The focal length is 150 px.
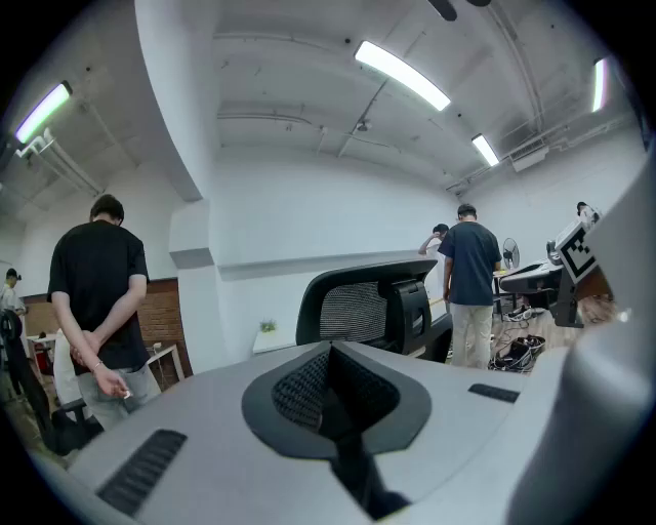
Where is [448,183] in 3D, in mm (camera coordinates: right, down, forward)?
(3117, -2070, 3193)

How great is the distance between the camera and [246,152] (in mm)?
1693

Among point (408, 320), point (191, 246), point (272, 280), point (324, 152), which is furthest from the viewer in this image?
point (324, 152)

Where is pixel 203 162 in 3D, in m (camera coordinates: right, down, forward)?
(-1.263, -1.004, 1.141)

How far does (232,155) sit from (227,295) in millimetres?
1796

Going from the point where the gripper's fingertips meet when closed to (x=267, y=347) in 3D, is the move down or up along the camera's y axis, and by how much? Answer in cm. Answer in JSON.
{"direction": "down", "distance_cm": 59.5}

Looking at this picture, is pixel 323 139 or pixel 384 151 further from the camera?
pixel 384 151

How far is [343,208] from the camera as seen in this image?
6.673 ft

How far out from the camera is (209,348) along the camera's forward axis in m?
1.144

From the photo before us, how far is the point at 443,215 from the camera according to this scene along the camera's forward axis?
9.946ft

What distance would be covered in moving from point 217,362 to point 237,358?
0.241 m

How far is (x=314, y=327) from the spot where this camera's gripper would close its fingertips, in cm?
16.6

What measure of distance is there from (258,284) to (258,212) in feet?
2.641

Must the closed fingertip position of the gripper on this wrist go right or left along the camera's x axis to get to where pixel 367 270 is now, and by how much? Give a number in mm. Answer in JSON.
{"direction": "right", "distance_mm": 51}

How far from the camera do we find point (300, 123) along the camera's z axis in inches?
62.46

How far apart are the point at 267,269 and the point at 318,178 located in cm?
138.8

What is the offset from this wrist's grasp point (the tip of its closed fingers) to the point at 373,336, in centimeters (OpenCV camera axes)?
(7.4, 8.4, 15.1)

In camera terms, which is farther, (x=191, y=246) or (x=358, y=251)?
(x=358, y=251)

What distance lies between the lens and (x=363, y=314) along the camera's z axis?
0.847 ft

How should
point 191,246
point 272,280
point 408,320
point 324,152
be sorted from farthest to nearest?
1. point 324,152
2. point 272,280
3. point 191,246
4. point 408,320

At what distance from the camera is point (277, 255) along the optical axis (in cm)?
159.6

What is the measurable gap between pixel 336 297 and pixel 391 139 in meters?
2.988

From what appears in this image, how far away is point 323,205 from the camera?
6.322 ft

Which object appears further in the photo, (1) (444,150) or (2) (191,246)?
(1) (444,150)

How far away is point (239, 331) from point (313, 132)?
2.657 m

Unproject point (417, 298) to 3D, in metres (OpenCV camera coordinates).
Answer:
(0.142, 0.059, 0.226)

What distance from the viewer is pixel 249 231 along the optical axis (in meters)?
1.531
